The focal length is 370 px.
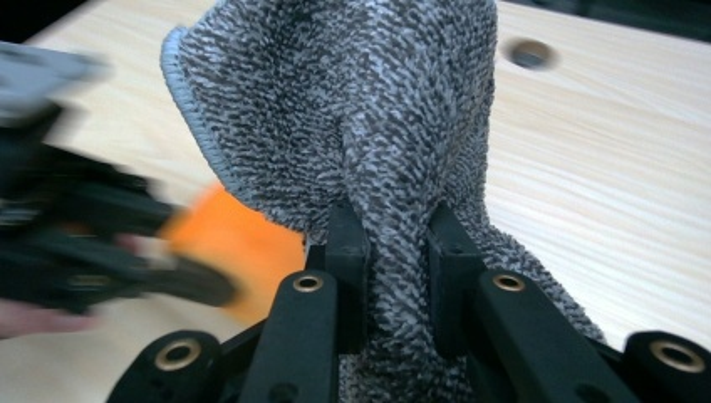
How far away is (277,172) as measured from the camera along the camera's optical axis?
92mm

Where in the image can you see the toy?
(238, 244)

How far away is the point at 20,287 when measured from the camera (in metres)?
0.150

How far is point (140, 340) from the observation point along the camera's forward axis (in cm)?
25.0

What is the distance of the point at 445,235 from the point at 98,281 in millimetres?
154

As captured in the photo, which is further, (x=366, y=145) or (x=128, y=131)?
(x=128, y=131)

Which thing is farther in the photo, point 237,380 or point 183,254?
point 183,254

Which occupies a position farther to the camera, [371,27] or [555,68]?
[555,68]

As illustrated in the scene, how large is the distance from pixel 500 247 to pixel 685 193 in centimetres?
28.7

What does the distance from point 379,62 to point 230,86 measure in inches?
1.40

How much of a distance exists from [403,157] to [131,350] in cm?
25.8

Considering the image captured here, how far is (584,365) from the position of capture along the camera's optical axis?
0.164 feet

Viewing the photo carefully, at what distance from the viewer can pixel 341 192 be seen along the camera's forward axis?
9.4 centimetres

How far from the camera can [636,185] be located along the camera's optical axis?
289 mm

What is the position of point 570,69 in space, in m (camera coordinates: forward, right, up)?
(0.365, 0.218, 0.132)

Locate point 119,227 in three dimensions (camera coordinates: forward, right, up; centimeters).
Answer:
(19.3, -12.5, -1.4)

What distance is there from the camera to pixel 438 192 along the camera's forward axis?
0.279ft

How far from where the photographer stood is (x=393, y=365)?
77 millimetres
